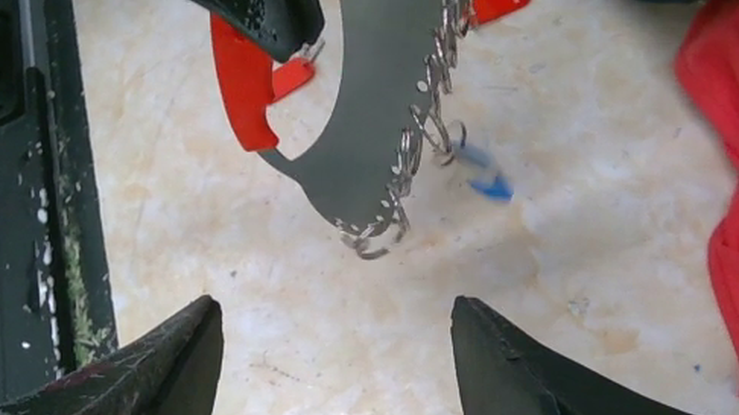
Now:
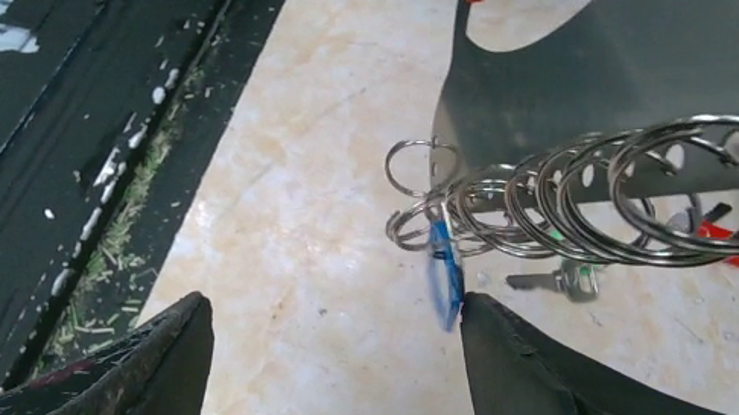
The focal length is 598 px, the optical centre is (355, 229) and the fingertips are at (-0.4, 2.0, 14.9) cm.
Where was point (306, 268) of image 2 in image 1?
[206, 253]
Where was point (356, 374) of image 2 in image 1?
[280, 297]
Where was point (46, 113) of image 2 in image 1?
out of view
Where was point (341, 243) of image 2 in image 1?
[219, 219]
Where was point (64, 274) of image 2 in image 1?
[60, 373]
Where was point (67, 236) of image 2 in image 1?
[46, 350]
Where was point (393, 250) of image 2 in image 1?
[255, 196]
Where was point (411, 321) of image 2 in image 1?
[295, 234]
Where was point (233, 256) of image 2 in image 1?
[155, 282]
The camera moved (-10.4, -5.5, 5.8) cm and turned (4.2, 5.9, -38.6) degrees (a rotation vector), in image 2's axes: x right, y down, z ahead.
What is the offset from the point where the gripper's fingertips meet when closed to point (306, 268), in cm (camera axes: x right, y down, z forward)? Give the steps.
In image 1: (206, 253)
Lens distortion: small
Without the rotation = (206, 253) rotated by (-4.2, -5.9, 38.6) degrees = (147, 173)
Disparity in x = 147 - 306 = -159 px
Pixels from centre = 147 - 355 = -208 px
Depth = (focal length * move right - pixels from centre * move ahead) / disparity = (598 * (-10.4) - (-208) * 5.8) / (-159) = (-6219.2 - (-1206.4)) / (-159) = -5012.8 / (-159) = 31.5 cm
Right of the camera = (x - centre x) * depth / focal length = (306 - 355) * 31.5 / 598 = -2.6 cm
Down from the camera = (y - centre y) * depth / focal length = (268 - 229) * 31.5 / 598 = 2.1 cm
Offset = (right, down, depth) - fingertips = (-2.6, 2.1, 31.5) - (-0.4, 2.0, 14.9) = (-2.2, 0.1, 16.6) cm
Between the fingers? no
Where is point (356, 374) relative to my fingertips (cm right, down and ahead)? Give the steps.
In image 1: (280, 297)
Lens distortion: small
Without the rotation = (280, 297) rotated by (-4.2, -5.9, 38.6) degrees = (179, 256)
Disparity in x = 179 - 356 = -177 px
Pixels from centre = 179 - 355 = -176 px
Depth = (focal length * move right - pixels from centre * move ahead) / disparity = (598 * (-10.4) - (-176) * 5.8) / (-177) = (-6219.2 - (-1020.8)) / (-177) = -5198.4 / (-177) = 29.4 cm
Right of the camera = (x - centre x) * depth / focal length = (356 - 355) * 29.4 / 598 = 0.0 cm
Down from the camera = (y - centre y) * depth / focal length = (374 - 229) * 29.4 / 598 = 7.1 cm
Offset = (right, down, depth) - fingertips = (0.0, 7.1, 29.4) - (-0.4, 2.0, 14.9) = (0.4, 5.1, 14.5) cm
Between the fingers? no
